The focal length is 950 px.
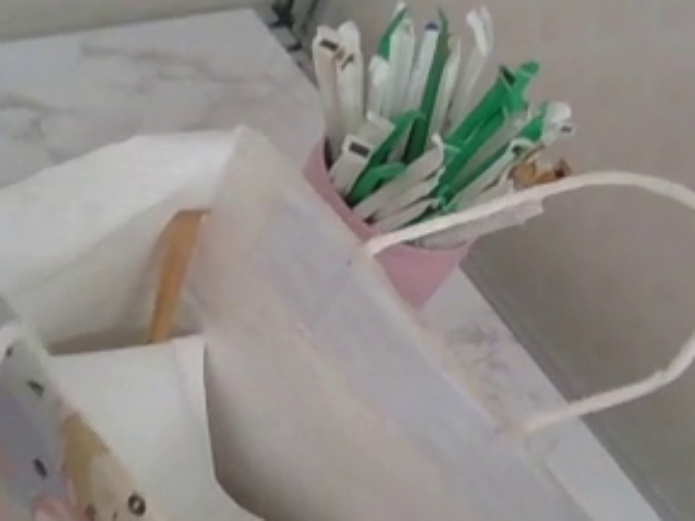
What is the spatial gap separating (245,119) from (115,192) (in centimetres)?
43.8

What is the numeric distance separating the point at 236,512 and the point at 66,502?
0.460 ft

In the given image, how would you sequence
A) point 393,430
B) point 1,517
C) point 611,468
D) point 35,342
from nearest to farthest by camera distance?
point 35,342 → point 1,517 → point 393,430 → point 611,468

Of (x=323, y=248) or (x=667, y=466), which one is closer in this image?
(x=323, y=248)

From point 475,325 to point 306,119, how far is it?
216 mm

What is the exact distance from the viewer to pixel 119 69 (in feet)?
2.37

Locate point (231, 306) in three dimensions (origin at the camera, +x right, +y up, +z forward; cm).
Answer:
(-4.5, -1.8, 37.4)

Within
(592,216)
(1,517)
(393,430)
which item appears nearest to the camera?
(1,517)

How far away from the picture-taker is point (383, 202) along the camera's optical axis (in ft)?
1.56

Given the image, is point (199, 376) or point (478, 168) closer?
point (199, 376)

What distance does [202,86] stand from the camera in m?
0.75

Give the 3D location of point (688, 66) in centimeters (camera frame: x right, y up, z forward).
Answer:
(23.0, 13.0, 63.9)

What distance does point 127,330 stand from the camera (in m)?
0.38

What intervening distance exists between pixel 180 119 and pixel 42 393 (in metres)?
0.49

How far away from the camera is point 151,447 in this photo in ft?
1.24

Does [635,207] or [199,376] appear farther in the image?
[635,207]

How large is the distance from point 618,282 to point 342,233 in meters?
0.46

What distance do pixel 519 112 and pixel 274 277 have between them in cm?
18.8

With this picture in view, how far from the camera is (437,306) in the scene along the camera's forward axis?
702mm

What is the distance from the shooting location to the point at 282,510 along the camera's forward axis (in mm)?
404

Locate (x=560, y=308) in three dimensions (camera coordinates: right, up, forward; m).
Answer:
(0.175, -0.040, 0.771)

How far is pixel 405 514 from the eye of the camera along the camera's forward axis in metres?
0.35

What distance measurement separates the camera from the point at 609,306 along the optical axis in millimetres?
734
